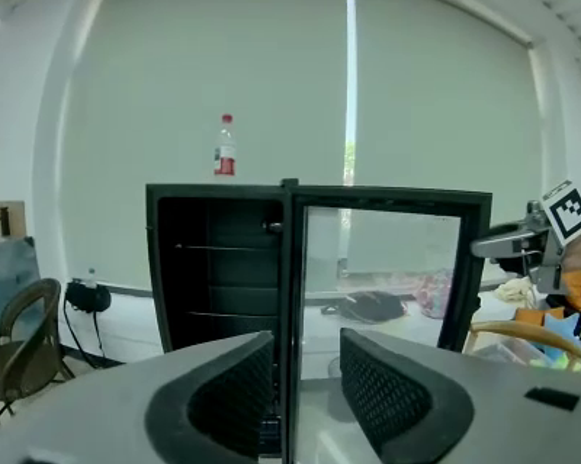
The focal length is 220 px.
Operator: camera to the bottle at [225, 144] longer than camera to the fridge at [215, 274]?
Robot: No.
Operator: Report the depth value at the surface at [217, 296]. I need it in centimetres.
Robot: 85.8 cm.
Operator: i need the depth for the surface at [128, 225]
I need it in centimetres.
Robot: 110.3 cm.
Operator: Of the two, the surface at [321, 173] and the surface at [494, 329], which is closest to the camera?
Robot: The surface at [494, 329].
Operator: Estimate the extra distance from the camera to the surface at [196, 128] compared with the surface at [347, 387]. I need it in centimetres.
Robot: 92.4 cm.
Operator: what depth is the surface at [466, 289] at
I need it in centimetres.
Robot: 29.7 cm.
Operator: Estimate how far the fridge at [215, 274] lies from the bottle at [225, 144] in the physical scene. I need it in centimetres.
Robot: 49.5 cm.
